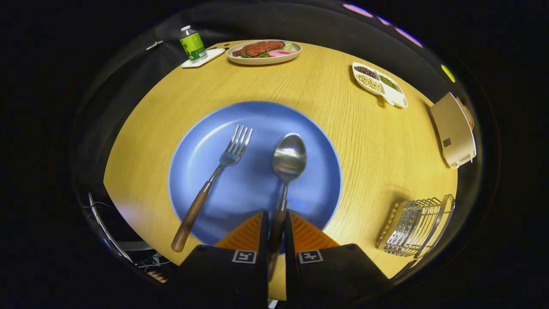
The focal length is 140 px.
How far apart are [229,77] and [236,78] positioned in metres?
0.022

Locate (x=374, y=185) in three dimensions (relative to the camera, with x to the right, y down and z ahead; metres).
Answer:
(0.134, 0.040, 0.161)

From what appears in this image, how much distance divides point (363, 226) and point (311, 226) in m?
0.101

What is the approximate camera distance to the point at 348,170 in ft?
0.558

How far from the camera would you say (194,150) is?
16.6 cm

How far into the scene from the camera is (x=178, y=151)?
14.8 cm

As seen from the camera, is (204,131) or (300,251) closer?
(300,251)

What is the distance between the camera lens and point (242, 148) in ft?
0.571

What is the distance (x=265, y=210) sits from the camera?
15.2 centimetres

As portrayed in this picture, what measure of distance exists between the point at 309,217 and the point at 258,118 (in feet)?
0.514

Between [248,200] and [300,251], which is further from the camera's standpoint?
[248,200]

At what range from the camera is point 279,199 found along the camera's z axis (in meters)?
0.156

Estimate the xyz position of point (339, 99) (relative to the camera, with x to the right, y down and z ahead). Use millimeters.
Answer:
(108, -123, 210)

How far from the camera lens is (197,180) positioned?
159 mm

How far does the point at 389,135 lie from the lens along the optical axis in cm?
18.4

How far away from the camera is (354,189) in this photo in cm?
16.2

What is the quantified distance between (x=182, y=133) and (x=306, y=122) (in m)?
0.203

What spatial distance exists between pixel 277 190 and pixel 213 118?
0.135m

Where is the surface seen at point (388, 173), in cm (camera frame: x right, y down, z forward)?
(16.7, 2.3, 16.4)

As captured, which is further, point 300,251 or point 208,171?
point 208,171

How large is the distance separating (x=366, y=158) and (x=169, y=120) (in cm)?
36.5

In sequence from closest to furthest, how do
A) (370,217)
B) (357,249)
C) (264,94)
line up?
(357,249) → (370,217) → (264,94)

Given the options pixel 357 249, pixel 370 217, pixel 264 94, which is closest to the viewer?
pixel 357 249
